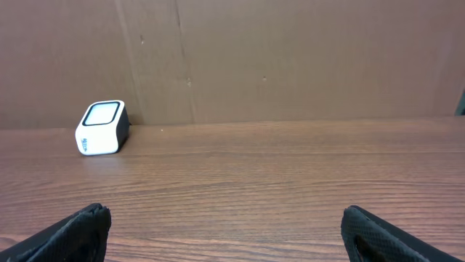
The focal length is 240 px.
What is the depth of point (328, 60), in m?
0.549
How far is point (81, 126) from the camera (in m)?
0.513
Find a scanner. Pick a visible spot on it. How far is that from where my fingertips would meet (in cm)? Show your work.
Where the fingertips would meet: at (229, 216), depth ≈ 9.5 cm
Scanner: at (102, 127), depth ≈ 50.9 cm
Ahead = object depth - fingertip depth = 50.9 - 9.5 = 41.4 cm
Right of the fingertips ≈ -27.7 cm
Down from the fingertips ≈ -4.0 cm
Distance = √(ahead² + right² + down²) = √(41.4² + (-27.7)² + (-4.0)²) = 50.0 cm
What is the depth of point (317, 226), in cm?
30.7
